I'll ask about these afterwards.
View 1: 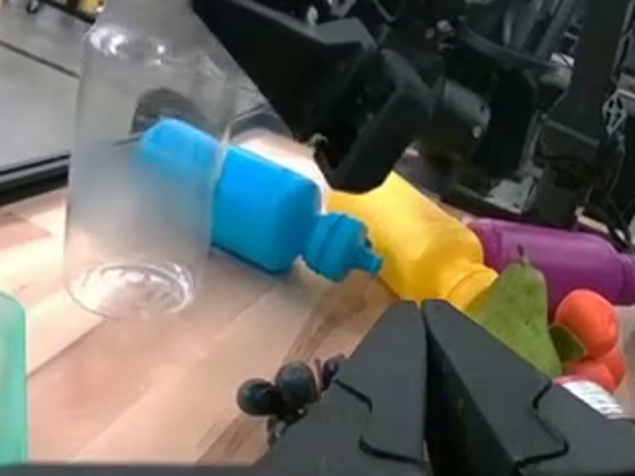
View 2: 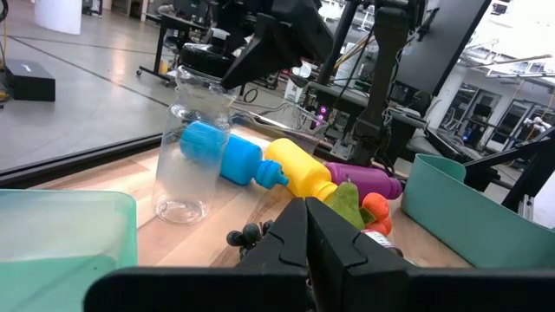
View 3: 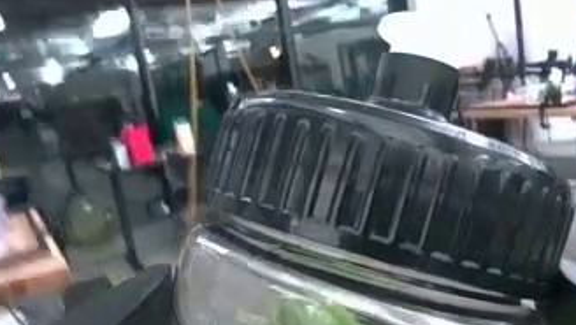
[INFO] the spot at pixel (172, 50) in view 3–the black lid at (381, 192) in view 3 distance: 459.0 cm
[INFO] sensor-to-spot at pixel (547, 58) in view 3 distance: 346.8 cm
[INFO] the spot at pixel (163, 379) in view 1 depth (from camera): 36.4 cm
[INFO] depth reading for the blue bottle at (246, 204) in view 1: 46.8 cm
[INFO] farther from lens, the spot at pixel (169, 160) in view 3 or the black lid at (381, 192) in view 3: the spot at pixel (169, 160) in view 3
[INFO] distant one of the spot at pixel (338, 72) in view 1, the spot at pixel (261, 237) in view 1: the spot at pixel (261, 237) in view 1
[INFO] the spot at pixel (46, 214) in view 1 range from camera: 48.1 cm
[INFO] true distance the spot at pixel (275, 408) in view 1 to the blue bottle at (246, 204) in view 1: 17.7 cm
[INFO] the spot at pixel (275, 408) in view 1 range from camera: 32.9 cm
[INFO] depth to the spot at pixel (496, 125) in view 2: 456.5 cm
